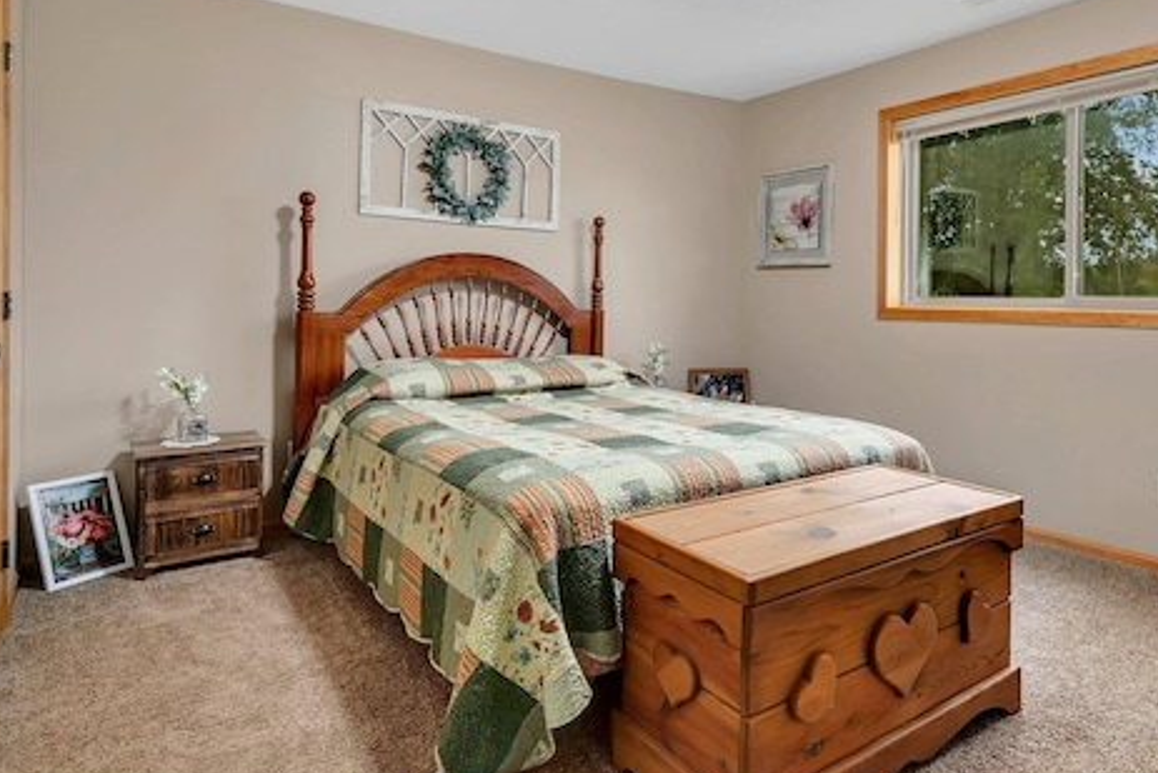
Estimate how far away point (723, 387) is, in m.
4.479
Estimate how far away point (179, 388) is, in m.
2.830
